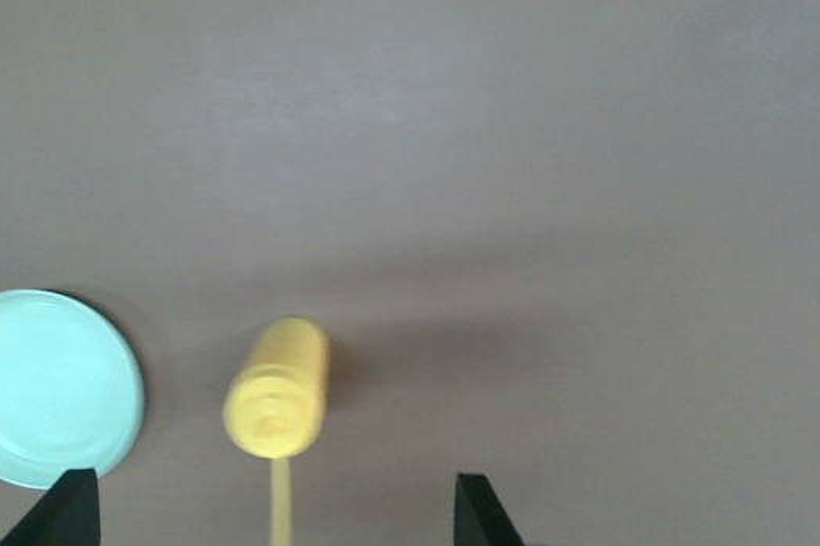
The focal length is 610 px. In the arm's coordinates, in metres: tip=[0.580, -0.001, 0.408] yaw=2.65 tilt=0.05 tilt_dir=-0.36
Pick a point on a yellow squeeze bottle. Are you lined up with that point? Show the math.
Yellow squeeze bottle: pixel (276, 404)
Going straight down, the gripper lands at: (328, 275)
Gap right in the picture ≈ -0.031 m
Gap up in the picture ≈ -0.065 m
Picture right, in the arm's axes = (cos(yaw), sin(yaw)) = (cos(2.65), sin(2.65)) = (-0.882, 0.472)
Picture up, in the arm's axes = (-sin(yaw), cos(yaw)) = (-0.472, -0.882)
Move = gap right × picture right + gap up × picture up = -0.031 × (-0.882, 0.472) + (-0.065) × (-0.472, -0.882) = (0.058, 0.043) m
Goal = tip + move = (0.580, -0.001) + (0.058, 0.043) = (0.638, 0.042) m
Length of the move = √(0.058² + 0.043²) = 0.072 m
Lined up (within 0.02 m)? 0.072 ≥ 0.02, so no
